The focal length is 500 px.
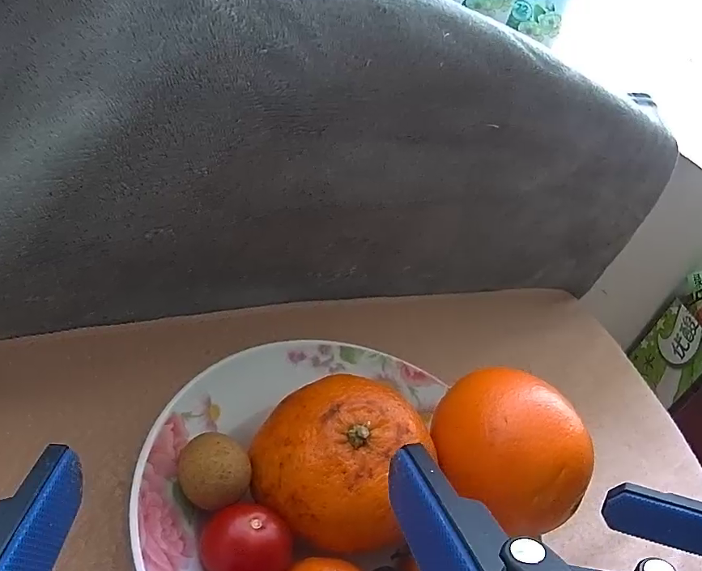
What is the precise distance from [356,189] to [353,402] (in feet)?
0.333

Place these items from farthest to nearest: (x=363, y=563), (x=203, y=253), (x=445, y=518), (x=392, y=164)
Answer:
(x=392, y=164) → (x=203, y=253) → (x=363, y=563) → (x=445, y=518)

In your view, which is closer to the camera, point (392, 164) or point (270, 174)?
point (270, 174)

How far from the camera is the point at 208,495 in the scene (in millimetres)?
155

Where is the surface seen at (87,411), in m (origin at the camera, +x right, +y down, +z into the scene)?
(-0.111, 0.054, 0.186)

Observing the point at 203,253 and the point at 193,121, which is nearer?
the point at 193,121

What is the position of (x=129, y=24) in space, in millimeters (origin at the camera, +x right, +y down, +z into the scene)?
(-66, -86, 132)

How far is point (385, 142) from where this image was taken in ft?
0.715

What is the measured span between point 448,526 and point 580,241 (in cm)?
35.4

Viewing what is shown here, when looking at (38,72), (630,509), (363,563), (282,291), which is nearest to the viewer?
(38,72)

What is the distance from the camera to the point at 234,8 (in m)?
0.145

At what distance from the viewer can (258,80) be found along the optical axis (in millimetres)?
163

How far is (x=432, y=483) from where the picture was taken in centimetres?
9.9

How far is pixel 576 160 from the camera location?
305mm

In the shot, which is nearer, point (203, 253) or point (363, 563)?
point (363, 563)

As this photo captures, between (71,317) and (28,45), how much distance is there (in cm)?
12.1

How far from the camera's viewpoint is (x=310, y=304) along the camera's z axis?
0.929 feet

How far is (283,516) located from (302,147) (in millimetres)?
141

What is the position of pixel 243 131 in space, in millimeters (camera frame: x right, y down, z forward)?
(-37, -57, 173)

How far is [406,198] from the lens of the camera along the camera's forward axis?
25.3cm

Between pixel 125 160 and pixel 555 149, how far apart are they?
250mm

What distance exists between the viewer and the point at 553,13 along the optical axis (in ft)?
1.407

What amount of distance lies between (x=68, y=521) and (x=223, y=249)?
14.3 cm
